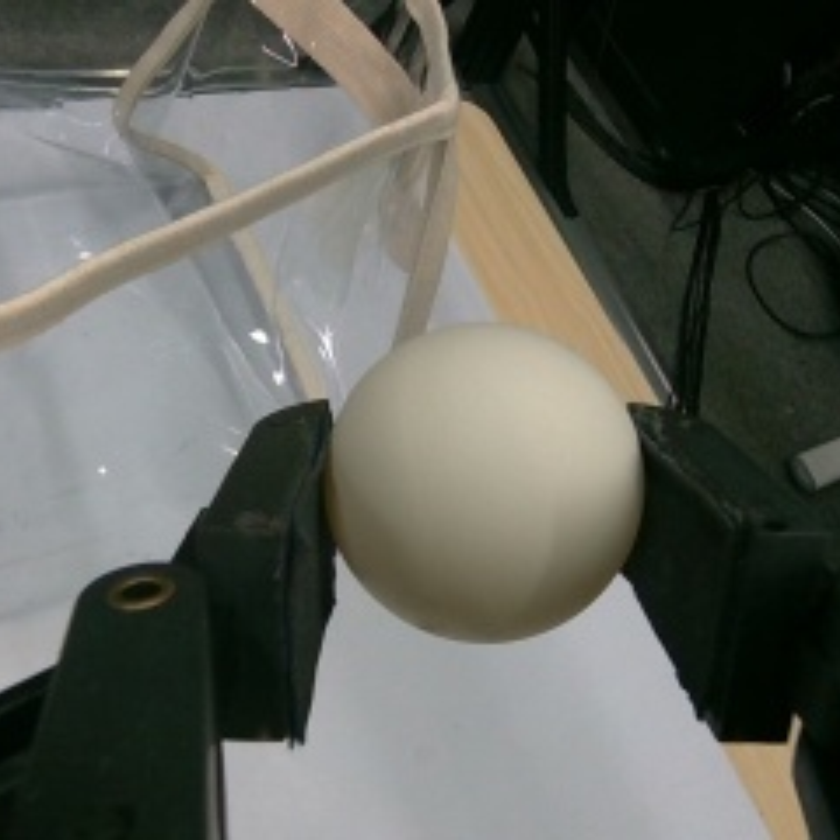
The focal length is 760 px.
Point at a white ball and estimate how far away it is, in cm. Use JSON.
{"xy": [481, 505], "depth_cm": 8.4}
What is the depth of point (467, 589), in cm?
8.5
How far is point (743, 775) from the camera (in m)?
0.38
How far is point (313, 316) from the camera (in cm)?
40.4
